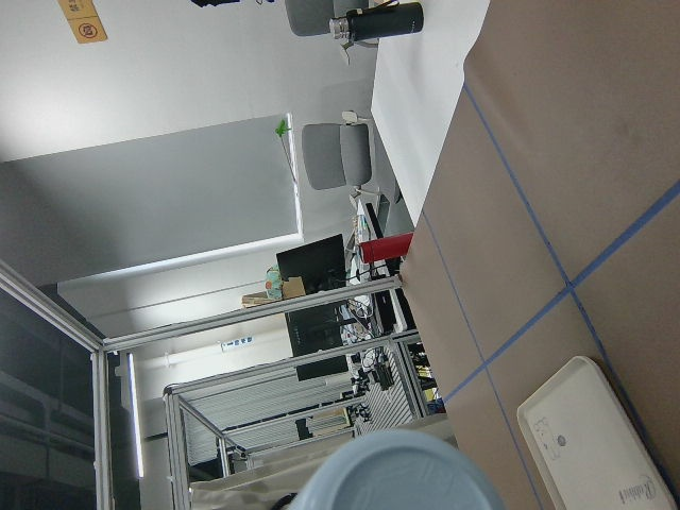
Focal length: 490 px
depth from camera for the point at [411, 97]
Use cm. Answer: roughly 141.8 centimeters
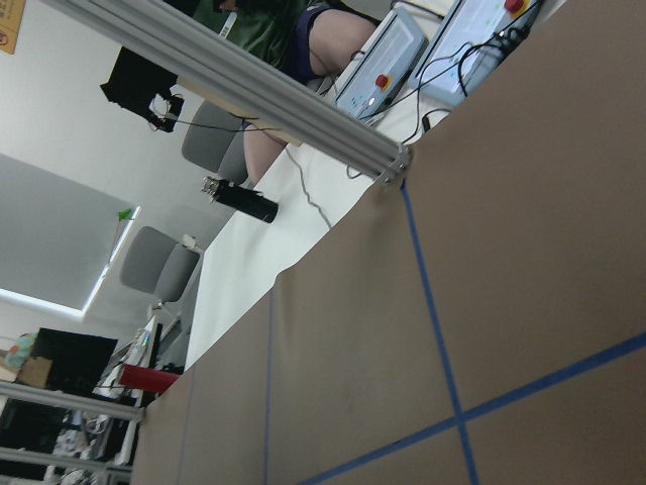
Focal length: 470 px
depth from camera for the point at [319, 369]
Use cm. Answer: roughly 71.1 centimeters
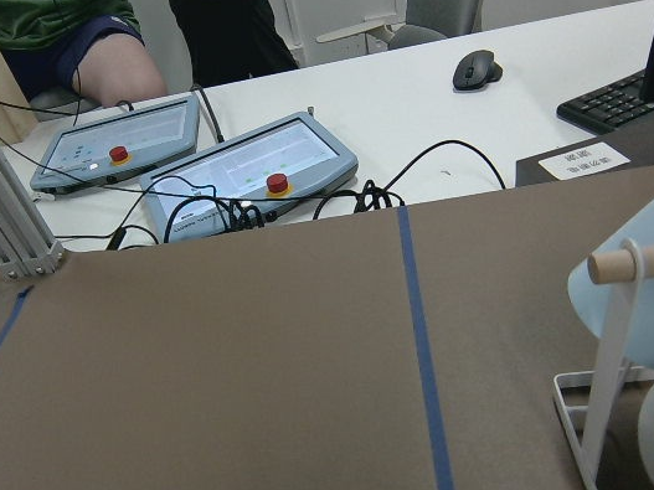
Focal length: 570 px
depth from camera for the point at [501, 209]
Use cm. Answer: roughly 55.1 centimeters
